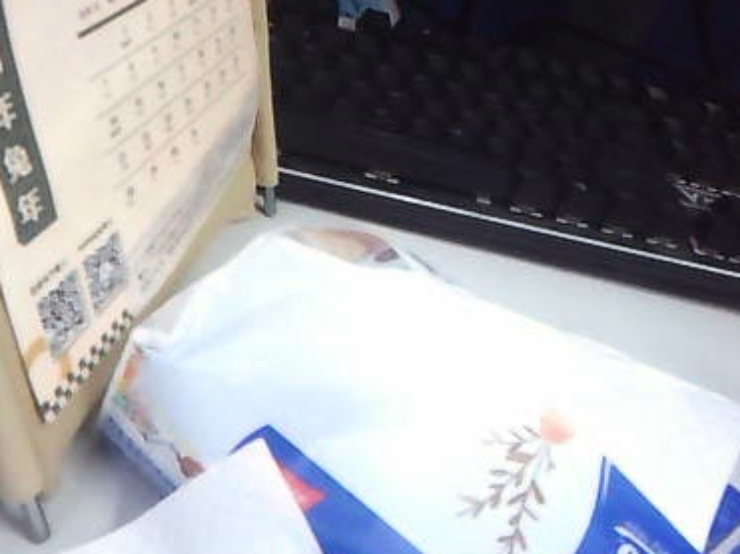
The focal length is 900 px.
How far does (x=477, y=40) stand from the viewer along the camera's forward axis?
0.49 meters

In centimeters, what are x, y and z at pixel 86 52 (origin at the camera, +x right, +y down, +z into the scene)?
(-7.1, -5.6, 22.1)

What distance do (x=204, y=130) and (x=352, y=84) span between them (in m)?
0.14

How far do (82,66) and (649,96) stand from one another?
36.8 cm

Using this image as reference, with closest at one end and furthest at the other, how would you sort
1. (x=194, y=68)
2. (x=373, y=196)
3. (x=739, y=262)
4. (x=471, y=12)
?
(x=194, y=68)
(x=373, y=196)
(x=739, y=262)
(x=471, y=12)

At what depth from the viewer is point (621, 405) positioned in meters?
0.24

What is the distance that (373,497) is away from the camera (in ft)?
0.73

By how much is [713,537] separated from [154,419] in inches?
5.78

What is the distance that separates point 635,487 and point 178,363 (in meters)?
0.12

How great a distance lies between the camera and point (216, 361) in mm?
235

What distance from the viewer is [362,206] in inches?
15.68

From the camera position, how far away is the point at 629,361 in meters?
0.24

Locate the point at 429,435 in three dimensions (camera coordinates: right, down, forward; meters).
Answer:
(0.015, 0.039, 0.228)

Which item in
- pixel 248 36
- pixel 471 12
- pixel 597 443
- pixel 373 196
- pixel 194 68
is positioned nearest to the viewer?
pixel 597 443

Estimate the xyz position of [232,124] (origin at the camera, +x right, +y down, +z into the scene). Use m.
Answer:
(-0.049, -0.054, 0.318)

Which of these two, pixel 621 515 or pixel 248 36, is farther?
pixel 248 36

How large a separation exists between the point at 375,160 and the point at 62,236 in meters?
0.19

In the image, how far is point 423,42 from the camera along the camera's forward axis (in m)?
0.47

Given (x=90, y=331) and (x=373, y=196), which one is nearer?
(x=90, y=331)

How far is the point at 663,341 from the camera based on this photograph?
1.396ft

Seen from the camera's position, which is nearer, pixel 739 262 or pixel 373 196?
pixel 373 196

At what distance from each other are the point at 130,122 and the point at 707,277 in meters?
0.31

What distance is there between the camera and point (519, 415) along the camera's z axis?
23.4 centimetres
